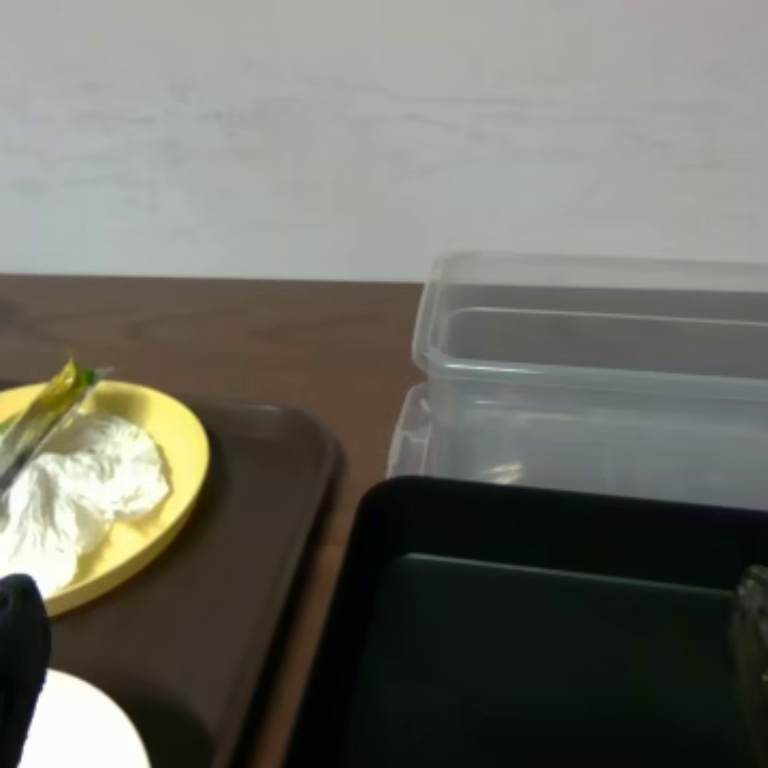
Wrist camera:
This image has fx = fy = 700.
### vertical offset of the black tray @ (523, 649) from the tool axis in the gripper's frame?
down by 15 centimeters

### Along the direction of approach, how far does the black tray @ (523, 649) lie ahead of the tips?
14 centimeters

### how much left or right till im lined up with the black tray @ (523, 649)
right by 6 centimeters

